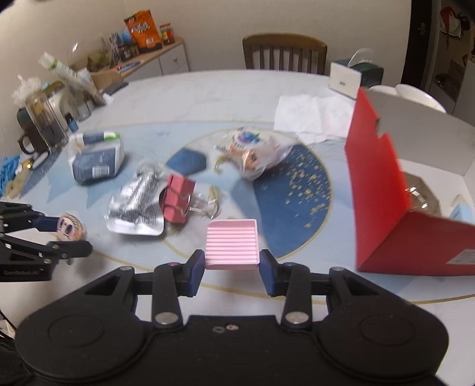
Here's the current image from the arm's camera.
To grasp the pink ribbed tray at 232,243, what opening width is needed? 38 mm
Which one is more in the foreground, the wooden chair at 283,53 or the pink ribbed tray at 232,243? the pink ribbed tray
